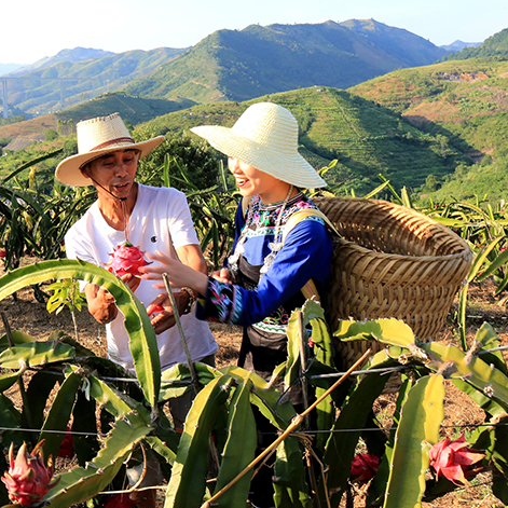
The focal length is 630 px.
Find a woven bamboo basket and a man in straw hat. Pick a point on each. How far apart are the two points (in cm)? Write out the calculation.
Woven bamboo basket: pixel (392, 269), depth ≈ 190.2 cm
Man in straw hat: pixel (143, 233), depth ≈ 242.4 cm
Offset across the image ≈ 78.7 cm
Depth offset = 242.4 - 190.2 = 52.2 cm
Straight-line distance = sqrt(offset across the image^2 + depth offset^2) = sqrt(78.7^2 + 52.2^2) = 94.4 cm
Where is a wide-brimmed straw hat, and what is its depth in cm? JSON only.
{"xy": [264, 143], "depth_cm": 218.1}
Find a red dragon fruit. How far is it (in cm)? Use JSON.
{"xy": [28, 477], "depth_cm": 119.4}
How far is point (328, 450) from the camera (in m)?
1.618
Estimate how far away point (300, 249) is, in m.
1.953
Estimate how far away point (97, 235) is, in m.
2.461
